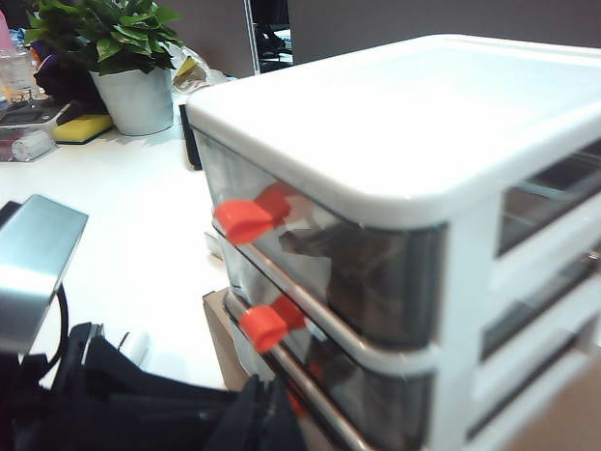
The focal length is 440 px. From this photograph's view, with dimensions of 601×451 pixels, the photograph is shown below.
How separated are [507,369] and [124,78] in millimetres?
881

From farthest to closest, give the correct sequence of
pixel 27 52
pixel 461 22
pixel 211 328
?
pixel 27 52 > pixel 461 22 > pixel 211 328

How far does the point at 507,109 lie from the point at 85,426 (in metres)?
0.184

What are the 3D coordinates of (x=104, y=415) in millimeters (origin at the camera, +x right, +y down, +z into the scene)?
(-76, 74, 174)

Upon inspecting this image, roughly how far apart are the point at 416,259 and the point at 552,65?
12.6cm

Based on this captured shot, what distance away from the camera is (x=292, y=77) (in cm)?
19.5

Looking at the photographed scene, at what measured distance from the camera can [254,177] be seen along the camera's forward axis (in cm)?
14.3

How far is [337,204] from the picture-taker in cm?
10.7

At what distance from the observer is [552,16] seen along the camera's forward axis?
47.2 cm

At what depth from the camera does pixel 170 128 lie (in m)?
0.970

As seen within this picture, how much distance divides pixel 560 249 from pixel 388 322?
81mm

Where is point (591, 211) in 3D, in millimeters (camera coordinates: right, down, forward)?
(112, -6, 167)

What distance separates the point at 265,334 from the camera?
0.165 metres

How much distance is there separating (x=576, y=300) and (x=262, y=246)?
14.3cm

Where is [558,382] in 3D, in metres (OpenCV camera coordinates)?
(0.131, 0.080, 0.223)

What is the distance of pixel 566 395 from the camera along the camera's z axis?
0.226 meters

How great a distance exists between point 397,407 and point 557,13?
49.7cm

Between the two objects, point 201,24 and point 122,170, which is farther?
point 201,24

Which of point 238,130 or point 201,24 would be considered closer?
point 238,130

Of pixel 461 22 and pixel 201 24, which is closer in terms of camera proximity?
pixel 461 22

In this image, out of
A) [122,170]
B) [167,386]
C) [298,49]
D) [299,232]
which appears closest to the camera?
[299,232]

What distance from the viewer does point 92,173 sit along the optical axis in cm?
78.8

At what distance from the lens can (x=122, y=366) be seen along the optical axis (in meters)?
0.195
